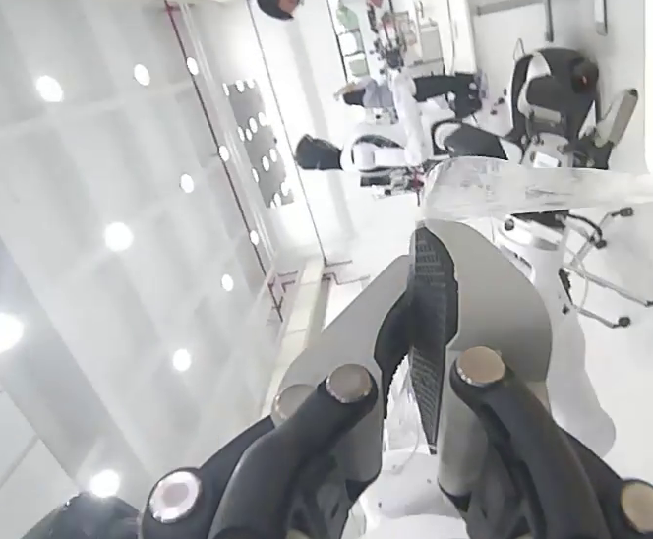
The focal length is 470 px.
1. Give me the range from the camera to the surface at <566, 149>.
0.43 m.
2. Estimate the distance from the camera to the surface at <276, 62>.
7.22 m.
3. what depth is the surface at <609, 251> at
2.28 m.
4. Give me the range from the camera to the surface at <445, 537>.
0.46 m.
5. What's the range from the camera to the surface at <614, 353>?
2.45 m.
